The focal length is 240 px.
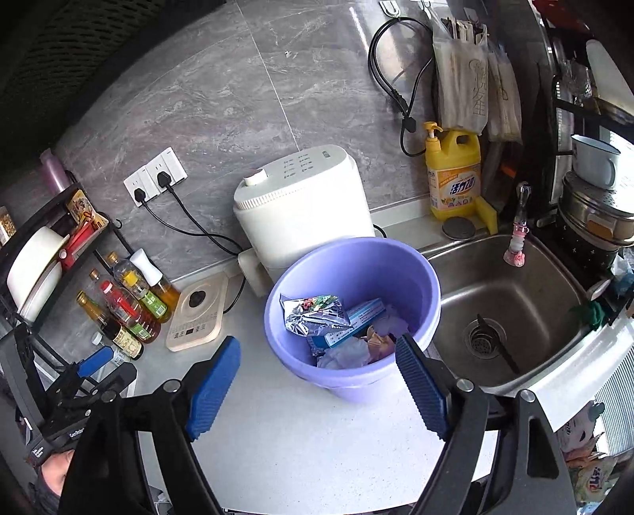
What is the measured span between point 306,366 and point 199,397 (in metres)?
0.145

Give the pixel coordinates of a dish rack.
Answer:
(580, 108)

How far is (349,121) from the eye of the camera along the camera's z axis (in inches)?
17.08

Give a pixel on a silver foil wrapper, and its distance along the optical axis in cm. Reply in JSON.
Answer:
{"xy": [313, 313], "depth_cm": 27.9}

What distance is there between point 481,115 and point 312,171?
0.395 m

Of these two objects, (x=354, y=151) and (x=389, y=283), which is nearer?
(x=389, y=283)

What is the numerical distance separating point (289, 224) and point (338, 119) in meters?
0.286

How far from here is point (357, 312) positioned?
320 millimetres

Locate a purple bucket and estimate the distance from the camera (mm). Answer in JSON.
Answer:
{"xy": [353, 277], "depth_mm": 347}

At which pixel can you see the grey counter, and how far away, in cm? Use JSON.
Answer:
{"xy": [277, 436], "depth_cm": 30.1}

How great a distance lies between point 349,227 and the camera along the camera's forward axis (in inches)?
13.44

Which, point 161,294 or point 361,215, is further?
point 161,294

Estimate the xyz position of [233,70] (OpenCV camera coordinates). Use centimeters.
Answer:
(-16.5, -39.9, 33.7)

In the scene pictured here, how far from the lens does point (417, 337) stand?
188mm

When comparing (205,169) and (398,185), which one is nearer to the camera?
(205,169)

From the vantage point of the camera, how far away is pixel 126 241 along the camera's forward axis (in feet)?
1.789

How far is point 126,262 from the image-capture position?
1.755 ft

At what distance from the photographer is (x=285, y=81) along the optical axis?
0.369m

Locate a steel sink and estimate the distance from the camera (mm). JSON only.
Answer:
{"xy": [511, 301], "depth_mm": 461}

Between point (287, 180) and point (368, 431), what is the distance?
0.357 metres

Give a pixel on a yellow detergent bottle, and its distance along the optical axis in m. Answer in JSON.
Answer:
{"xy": [454, 174], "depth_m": 0.436}

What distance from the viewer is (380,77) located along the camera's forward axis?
36.3 centimetres

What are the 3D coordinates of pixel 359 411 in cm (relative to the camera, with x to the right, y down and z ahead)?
(6.1, 19.6, 30.0)
